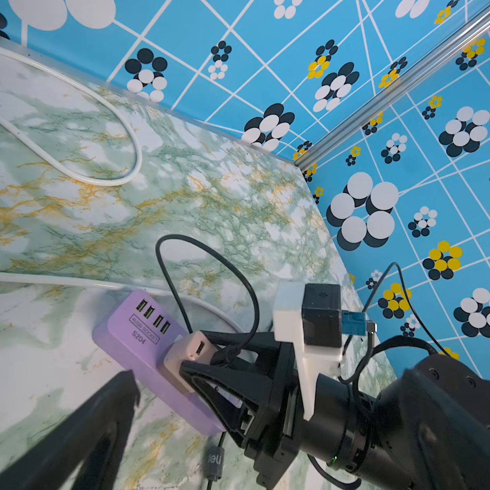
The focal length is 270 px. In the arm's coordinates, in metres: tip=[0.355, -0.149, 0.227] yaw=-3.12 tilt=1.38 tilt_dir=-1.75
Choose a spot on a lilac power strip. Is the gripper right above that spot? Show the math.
Lilac power strip: at (136, 335)
Spot straight below the gripper: (45, 467)
Error right in the image ≈ 0.020 m
Error up in the image ≈ 0.089 m
Image right, in the arm's axes = (cos(yaw), sin(yaw)) = (cos(-3.12), sin(-3.12)) = (-1.000, -0.022)
Image up, in the arm's axes = (-sin(yaw), cos(yaw)) = (0.022, -1.000)
Move = error right × image right + error up × image up = 0.020 × (-1.000, -0.022) + 0.089 × (0.022, -1.000) = (-0.018, -0.089) m
New position = tip + move = (0.355, -0.149) + (-0.018, -0.089) = (0.337, -0.238) m
Length of the move = √((-0.018)² + (-0.089)²) = 0.091 m
Lined up (within 0.02 m)? 0.091 ≥ 0.02, so no
